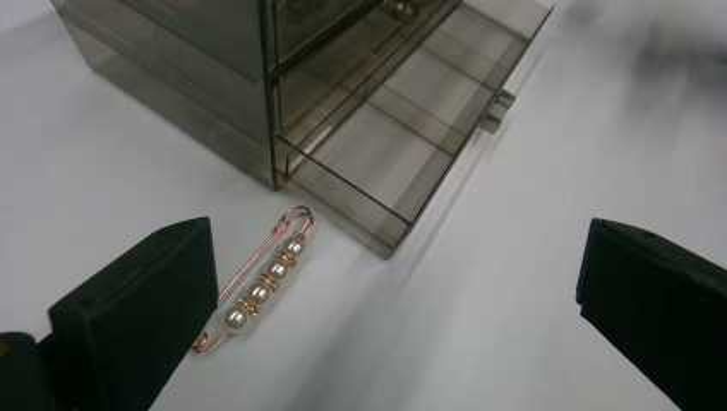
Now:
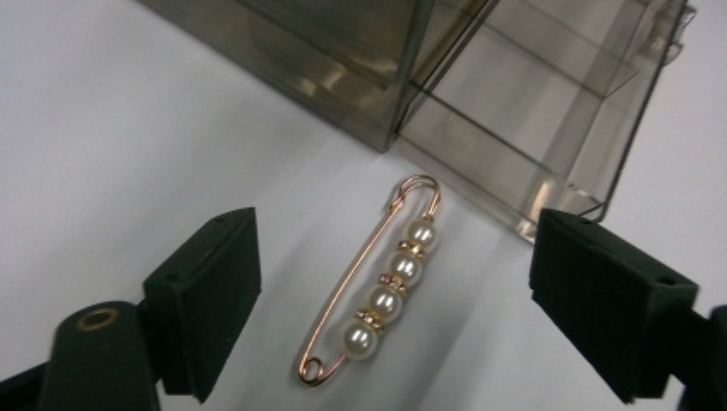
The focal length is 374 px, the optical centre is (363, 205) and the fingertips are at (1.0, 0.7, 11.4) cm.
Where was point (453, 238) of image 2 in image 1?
[323, 252]
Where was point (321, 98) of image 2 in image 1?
[234, 152]
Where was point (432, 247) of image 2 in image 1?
[304, 257]
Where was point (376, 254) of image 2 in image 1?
[263, 261]
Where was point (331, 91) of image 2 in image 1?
[237, 147]
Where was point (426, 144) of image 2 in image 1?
[310, 186]
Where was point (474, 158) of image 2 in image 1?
[345, 197]
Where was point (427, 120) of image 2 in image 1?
[310, 169]
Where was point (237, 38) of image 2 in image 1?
[175, 109]
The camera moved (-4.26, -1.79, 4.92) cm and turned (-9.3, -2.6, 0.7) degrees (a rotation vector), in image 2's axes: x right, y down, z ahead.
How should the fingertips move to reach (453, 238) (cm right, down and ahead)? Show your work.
Same point in image 1: (323, 252)
Lens distortion: small
Without the rotation = (323, 252) rotated by (9.3, 2.6, -0.7) degrees = (341, 191)
Disparity in x = 341 - 453 = -112 px
Pixels from centre = 341 - 363 = -22 px
Depth = (focal length × move right - pixels from centre × move ahead) / disparity = (374 × (-4.26) - (-22) × 4.92) / (-112) = (-1593.24 - (-108.24)) / (-112) = -1485 / (-112) = 13.3 cm
Right of the camera = (x - centre x) × depth / focal length = (453 - 363) × 13.3 / 374 = 3.2 cm
Down from the camera = (y - centre y) × depth / focal length = (238 - 205) × 13.3 / 374 = 1.2 cm
Offset = (right, down, depth) - fingertips = (3.2, 1.2, 13.3) - (1.0, 0.7, 11.4) = (2.2, 0.5, 1.9) cm
Between the fingers? no
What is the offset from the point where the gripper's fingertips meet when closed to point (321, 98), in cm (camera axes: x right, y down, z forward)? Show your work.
Same point in image 1: (234, 152)
Lens distortion: small
Without the rotation = (234, 152) rotated by (9.3, 2.6, -0.7) degrees = (247, 91)
Disparity in x = 247 - 321 = -74 px
Pixels from centre = 247 - 363 = -116 px
Depth = (focal length × move right - pixels from centre × move ahead) / disparity = (374 × (-4.26) - (-116) × 4.92) / (-74) = (-1593.24 - (-570.72)) / (-74) = -1022.52 / (-74) = 13.8 cm
Right of the camera = (x - centre x) × depth / focal length = (321 - 363) × 13.8 / 374 = -1.5 cm
Down from the camera = (y - centre y) × depth / focal length = (98 - 205) × 13.8 / 374 = -3.9 cm
Offset = (right, down, depth) - fingertips = (-1.5, -3.9, 13.8) - (1.0, 0.7, 11.4) = (-2.5, -4.6, 2.4) cm
Between the fingers? no
